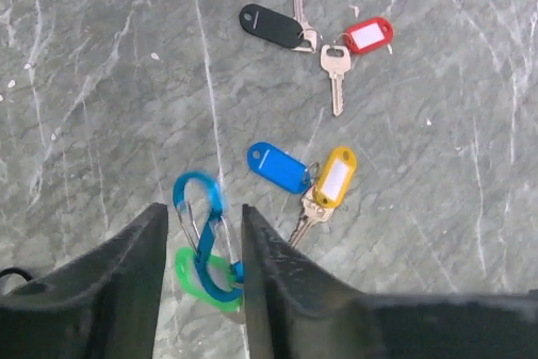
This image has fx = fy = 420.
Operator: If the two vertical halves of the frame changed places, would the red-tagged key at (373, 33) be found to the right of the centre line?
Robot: no
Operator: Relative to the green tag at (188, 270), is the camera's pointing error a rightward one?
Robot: yes
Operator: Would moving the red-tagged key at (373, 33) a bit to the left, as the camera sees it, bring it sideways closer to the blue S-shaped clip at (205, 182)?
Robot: yes
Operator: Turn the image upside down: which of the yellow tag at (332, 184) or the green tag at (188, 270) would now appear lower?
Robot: the yellow tag
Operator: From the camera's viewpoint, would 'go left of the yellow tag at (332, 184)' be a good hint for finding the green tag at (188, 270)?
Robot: yes
